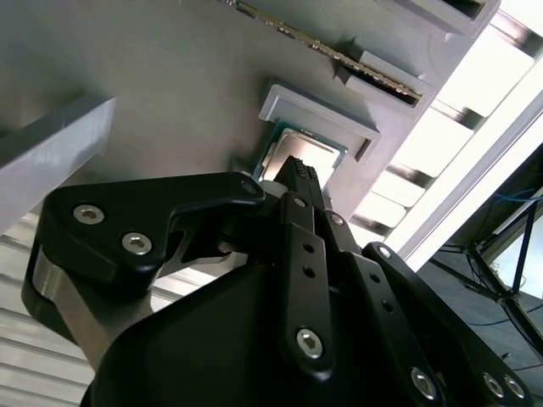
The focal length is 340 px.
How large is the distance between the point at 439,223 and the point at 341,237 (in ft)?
0.407

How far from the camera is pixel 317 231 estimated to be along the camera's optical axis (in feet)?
0.405

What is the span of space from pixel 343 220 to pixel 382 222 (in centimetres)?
9.1

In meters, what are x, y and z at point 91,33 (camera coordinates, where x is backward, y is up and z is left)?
(-0.150, 0.076, 0.081)

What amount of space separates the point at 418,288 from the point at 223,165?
116mm

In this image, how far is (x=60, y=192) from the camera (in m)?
0.077

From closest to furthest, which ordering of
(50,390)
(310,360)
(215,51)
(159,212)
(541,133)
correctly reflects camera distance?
(310,360)
(159,212)
(215,51)
(541,133)
(50,390)

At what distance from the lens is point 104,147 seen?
0.586 ft

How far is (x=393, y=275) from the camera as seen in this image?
10.9 centimetres

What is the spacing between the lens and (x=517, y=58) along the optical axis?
158 mm

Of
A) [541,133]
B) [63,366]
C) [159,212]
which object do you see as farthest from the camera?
[63,366]

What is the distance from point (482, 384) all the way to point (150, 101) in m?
0.167

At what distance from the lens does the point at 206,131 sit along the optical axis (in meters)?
0.173

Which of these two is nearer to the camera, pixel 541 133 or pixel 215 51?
pixel 215 51

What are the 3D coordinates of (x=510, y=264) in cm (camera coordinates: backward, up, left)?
(-115.4, -22.1, -83.3)

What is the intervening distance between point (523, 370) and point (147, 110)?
2.319 metres

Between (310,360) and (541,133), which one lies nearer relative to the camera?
(310,360)

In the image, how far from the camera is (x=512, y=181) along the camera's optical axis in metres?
1.151

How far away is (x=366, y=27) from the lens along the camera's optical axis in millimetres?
146

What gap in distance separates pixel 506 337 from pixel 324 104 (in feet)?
6.475

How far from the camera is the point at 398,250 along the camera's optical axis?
222 mm

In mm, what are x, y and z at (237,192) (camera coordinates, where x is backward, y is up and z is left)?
(-109, 3, 11)

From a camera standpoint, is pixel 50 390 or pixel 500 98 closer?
pixel 500 98
